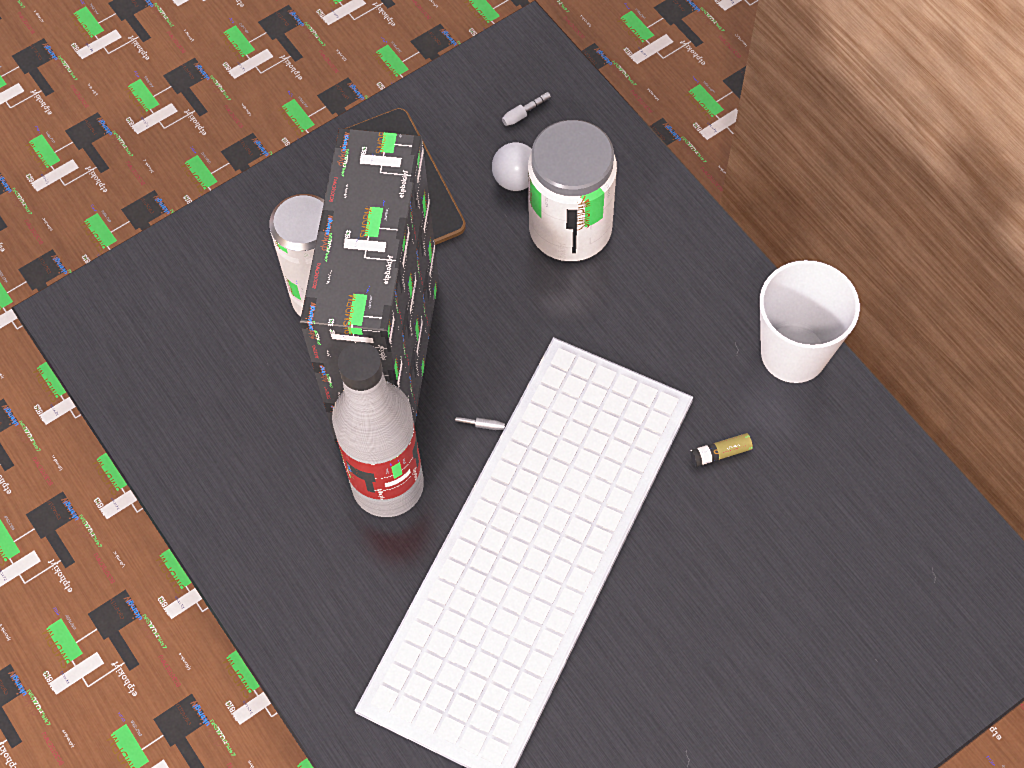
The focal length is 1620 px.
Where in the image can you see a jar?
[571, 190]

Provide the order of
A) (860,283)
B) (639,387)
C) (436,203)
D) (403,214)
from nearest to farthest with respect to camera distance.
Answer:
1. (403,214)
2. (639,387)
3. (436,203)
4. (860,283)

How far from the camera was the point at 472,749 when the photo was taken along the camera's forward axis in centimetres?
123.1

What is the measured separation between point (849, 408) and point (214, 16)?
147.2cm

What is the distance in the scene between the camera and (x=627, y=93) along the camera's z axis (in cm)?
241.8

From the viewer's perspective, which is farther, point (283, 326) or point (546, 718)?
point (283, 326)

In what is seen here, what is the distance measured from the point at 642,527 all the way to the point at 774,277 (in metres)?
0.231

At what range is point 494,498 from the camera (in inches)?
51.88

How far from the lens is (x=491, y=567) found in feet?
4.247

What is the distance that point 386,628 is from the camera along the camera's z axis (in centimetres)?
129.0

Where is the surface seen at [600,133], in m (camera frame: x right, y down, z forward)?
(0.073, -0.208, 1.342)

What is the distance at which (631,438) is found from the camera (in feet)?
4.391

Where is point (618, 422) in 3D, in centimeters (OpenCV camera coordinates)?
(8.9, 3.2, 134.8)

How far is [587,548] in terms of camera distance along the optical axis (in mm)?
1298

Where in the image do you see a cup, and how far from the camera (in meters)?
[805, 318], 1.383 meters

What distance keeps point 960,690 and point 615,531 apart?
0.969ft

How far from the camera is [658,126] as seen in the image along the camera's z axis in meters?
2.392

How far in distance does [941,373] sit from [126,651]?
42.64 inches

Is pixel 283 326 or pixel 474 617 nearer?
pixel 474 617
